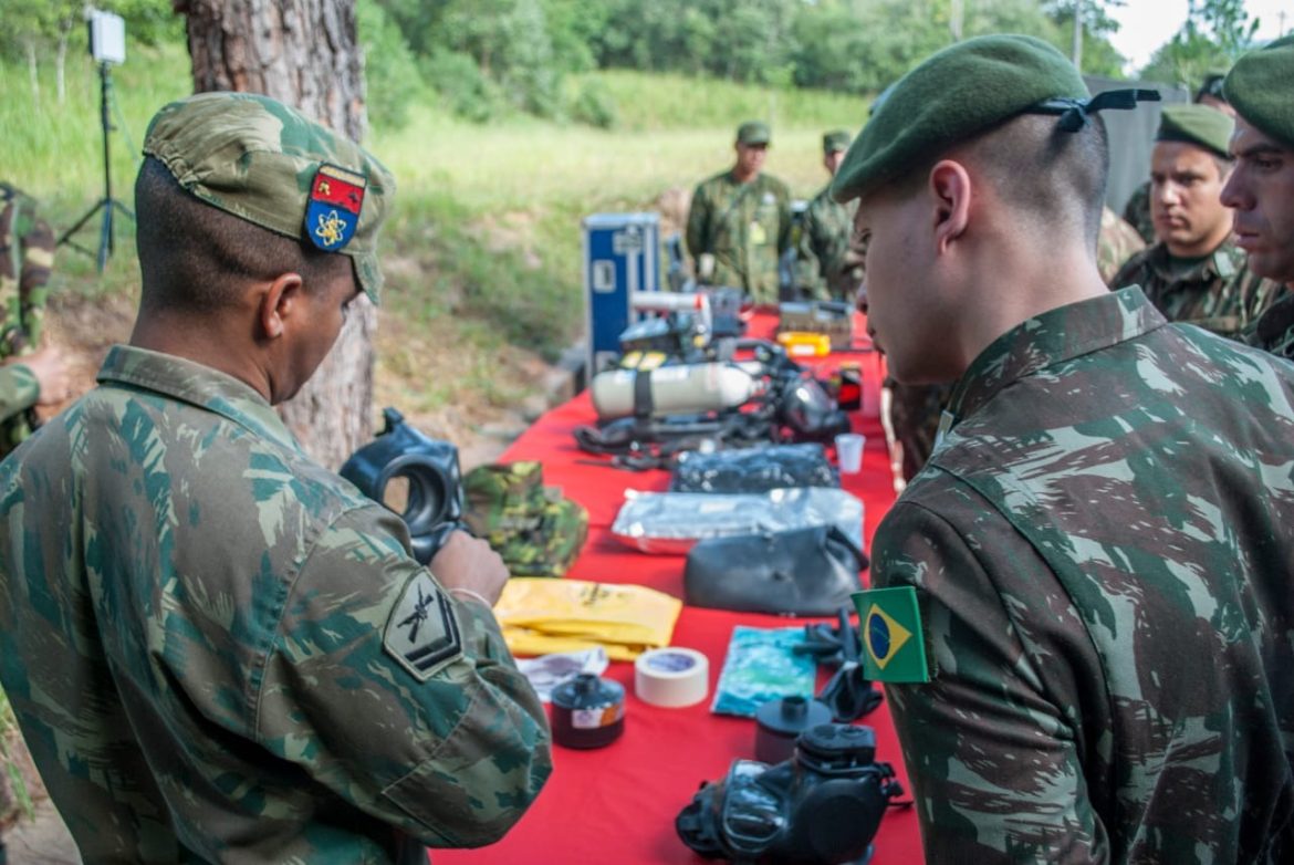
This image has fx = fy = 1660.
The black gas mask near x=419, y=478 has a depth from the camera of 273.7cm.
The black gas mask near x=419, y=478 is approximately 15.3cm in width.
